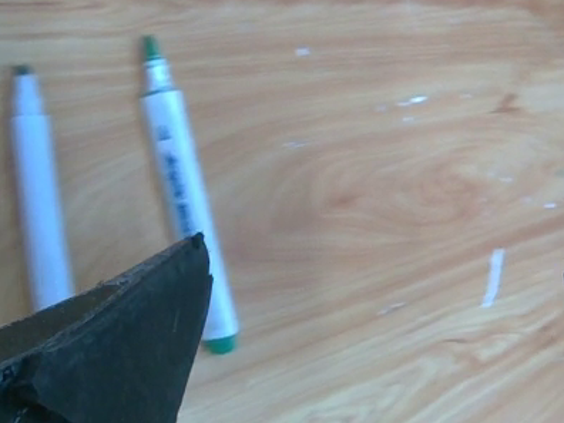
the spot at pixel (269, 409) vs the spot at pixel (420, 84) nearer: spot at pixel (269, 409)
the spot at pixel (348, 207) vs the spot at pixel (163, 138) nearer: spot at pixel (163, 138)
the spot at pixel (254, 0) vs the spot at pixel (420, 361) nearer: spot at pixel (254, 0)
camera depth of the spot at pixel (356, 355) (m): 0.269
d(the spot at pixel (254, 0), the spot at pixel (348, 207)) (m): 0.094
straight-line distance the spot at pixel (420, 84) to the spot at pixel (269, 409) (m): 0.165
